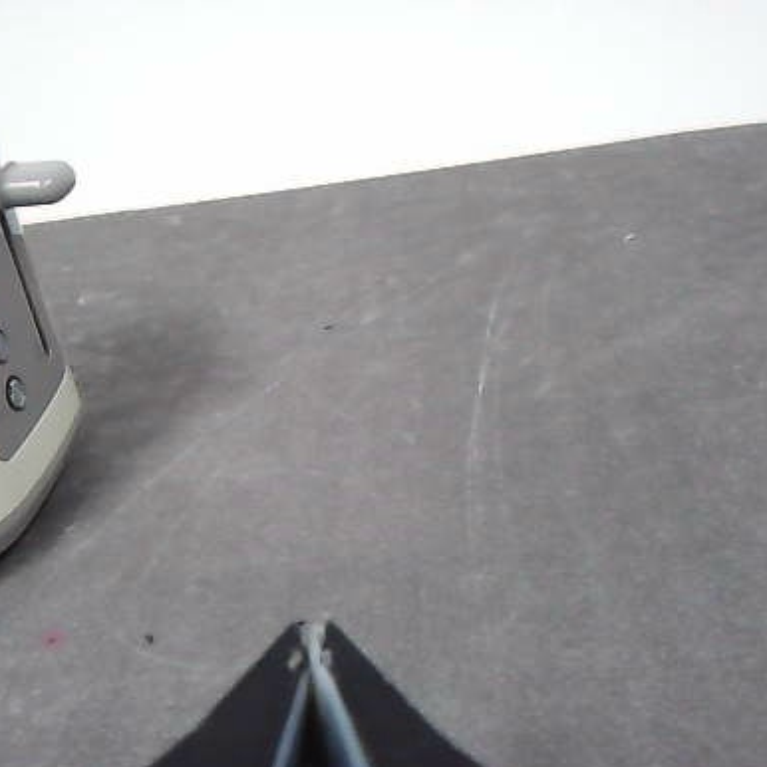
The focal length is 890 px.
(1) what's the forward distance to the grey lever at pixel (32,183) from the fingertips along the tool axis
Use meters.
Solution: 0.256 meters
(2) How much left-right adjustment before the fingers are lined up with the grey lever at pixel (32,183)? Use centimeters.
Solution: Left by 10.7 centimeters
